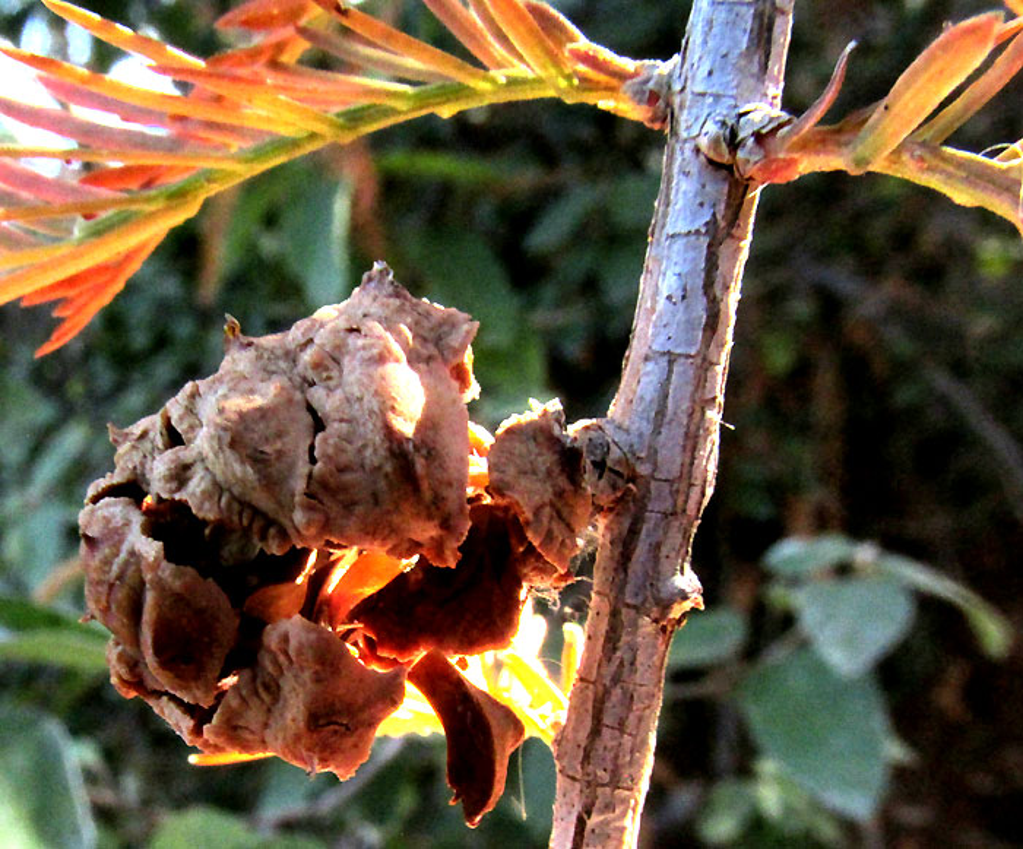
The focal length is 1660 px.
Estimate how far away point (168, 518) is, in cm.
7.7
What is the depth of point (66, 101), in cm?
9.0
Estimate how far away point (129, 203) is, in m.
0.091
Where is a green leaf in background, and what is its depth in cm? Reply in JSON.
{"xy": [820, 729], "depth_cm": 22.3}
